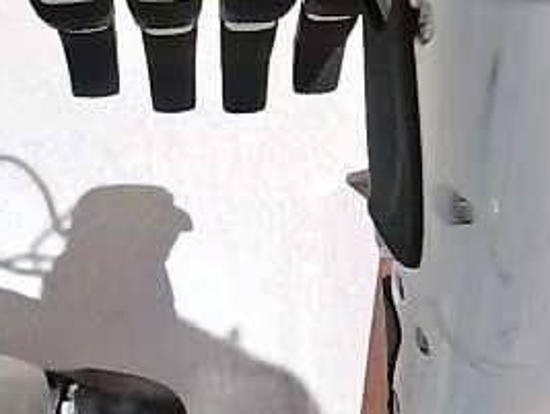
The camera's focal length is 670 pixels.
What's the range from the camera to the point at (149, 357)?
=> Maybe 52.6 centimeters.
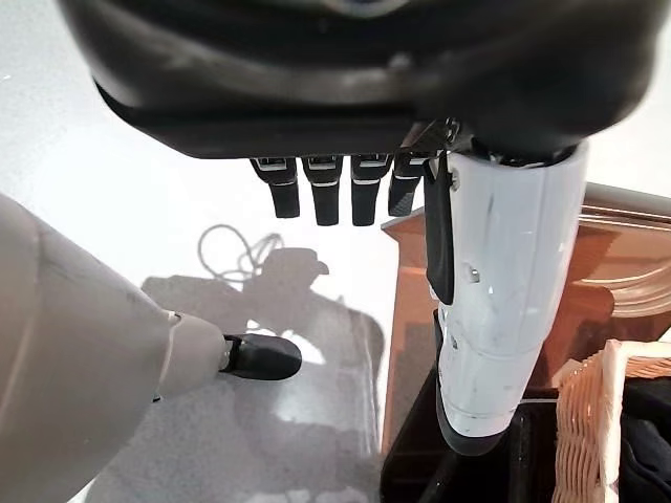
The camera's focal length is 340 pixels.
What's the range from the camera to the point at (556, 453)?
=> Maybe 23.7 centimeters.
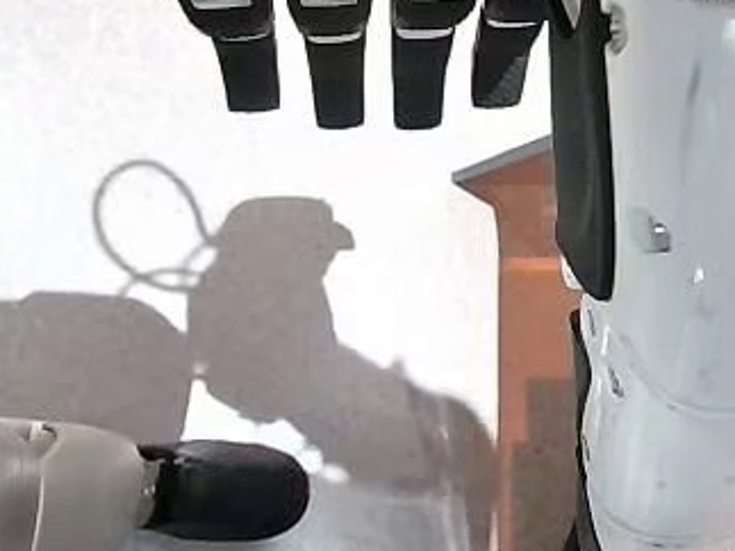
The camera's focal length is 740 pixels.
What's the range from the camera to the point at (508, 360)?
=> Maybe 56.8 centimeters.
